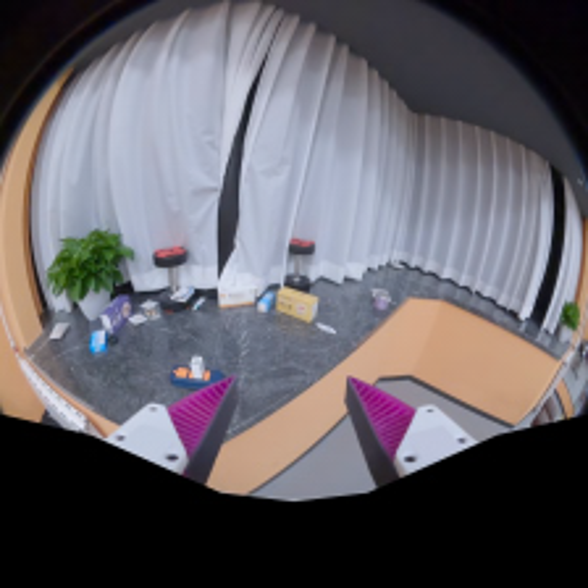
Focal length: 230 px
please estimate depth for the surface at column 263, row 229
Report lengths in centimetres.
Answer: About 98.4 centimetres.
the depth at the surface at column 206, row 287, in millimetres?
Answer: It's roughly 1045 millimetres from the lens.
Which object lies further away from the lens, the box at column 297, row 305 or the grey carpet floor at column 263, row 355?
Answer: The box is the more distant one.
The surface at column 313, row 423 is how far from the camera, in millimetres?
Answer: Estimated at 1021 millimetres.
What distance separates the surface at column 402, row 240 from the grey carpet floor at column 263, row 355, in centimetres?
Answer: Just about 175.0 centimetres.
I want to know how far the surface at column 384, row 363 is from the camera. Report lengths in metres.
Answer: That's 1.693 metres.
